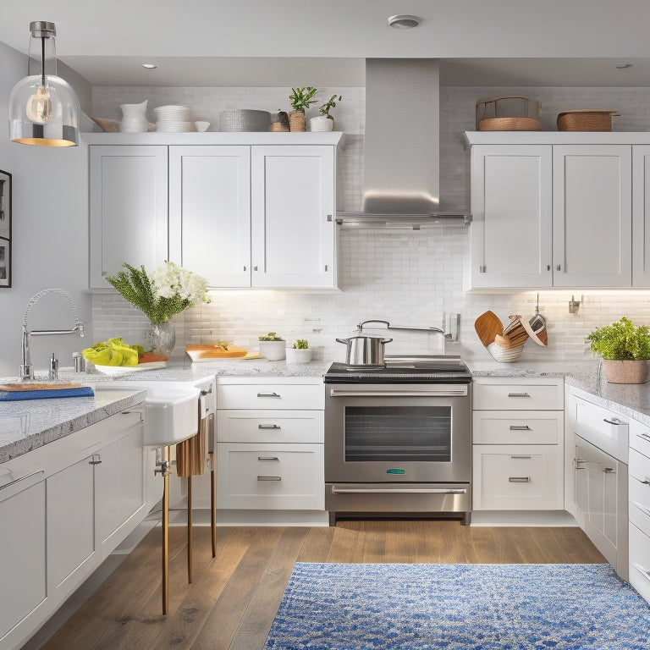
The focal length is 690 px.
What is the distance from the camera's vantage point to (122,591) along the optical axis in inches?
115

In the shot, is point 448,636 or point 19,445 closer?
point 19,445

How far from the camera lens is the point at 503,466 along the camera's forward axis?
12.6 ft

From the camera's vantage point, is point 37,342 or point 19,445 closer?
point 19,445

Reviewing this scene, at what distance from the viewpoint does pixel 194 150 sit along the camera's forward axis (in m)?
4.22

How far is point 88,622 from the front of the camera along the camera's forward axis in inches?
104

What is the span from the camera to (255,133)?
421cm

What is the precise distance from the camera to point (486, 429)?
3.86m

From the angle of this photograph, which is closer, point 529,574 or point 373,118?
point 529,574

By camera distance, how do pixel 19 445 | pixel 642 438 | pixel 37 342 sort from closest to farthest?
pixel 19 445 → pixel 642 438 → pixel 37 342

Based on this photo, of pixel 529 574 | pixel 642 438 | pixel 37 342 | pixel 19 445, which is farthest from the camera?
pixel 37 342

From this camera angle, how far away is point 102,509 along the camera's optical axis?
7.70 feet

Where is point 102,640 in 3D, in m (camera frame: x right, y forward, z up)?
(-0.80, 2.48, -1.14)

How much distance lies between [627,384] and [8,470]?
2753mm

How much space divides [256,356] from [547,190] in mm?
2062

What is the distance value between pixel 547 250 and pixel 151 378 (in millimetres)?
2460

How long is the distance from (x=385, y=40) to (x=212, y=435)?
2262 millimetres

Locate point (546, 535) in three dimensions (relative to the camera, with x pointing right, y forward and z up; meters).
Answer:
(1.21, 3.74, -1.15)

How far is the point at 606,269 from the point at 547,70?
4.15 feet

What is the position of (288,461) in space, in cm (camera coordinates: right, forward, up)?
(-21, 389, -77)

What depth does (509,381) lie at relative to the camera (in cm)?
387

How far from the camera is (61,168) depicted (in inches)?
155

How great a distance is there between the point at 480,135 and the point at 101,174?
2.34 metres
